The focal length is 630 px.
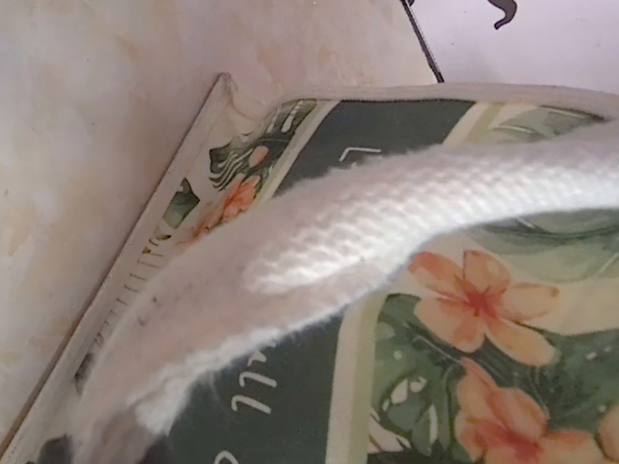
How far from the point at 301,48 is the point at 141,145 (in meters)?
0.169

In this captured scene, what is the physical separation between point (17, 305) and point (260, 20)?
22.8 cm

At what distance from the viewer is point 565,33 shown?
65.7cm

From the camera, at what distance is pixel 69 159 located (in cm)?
26.8

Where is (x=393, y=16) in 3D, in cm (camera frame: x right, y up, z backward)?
(6.7, 17.0, -56.3)

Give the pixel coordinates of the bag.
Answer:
(549,458)

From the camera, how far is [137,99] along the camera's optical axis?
0.996ft

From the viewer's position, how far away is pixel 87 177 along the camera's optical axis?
0.917ft

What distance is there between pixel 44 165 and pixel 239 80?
155 mm

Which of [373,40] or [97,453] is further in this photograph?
[373,40]

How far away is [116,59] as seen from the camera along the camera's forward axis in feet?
0.941

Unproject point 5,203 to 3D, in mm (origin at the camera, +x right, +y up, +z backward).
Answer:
(-123, 9, -240)

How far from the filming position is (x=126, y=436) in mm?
85

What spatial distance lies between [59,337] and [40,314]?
0.055 feet

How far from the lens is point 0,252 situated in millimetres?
242

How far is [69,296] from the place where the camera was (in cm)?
28.0
